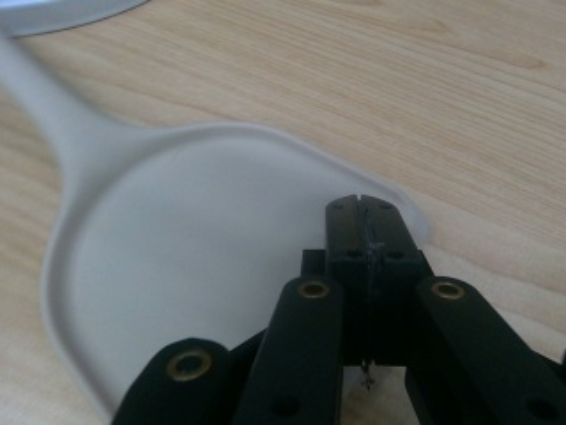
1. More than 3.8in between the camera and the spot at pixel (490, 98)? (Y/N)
Y
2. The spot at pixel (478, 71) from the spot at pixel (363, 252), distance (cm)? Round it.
~14cm
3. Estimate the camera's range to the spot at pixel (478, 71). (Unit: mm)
~168mm
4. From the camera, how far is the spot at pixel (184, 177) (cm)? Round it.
~14cm
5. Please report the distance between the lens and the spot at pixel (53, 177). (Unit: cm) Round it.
~14cm
